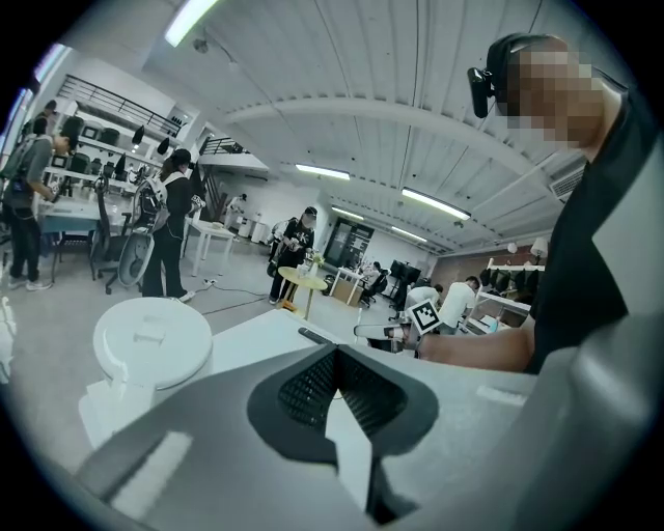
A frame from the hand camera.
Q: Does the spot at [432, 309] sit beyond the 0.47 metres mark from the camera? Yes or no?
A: no
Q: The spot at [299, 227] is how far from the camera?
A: approx. 2.12 metres
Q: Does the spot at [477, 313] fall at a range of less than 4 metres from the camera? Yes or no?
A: yes
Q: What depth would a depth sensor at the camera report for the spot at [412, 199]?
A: approx. 3.10 metres
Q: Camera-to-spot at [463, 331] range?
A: approx. 1.67 metres
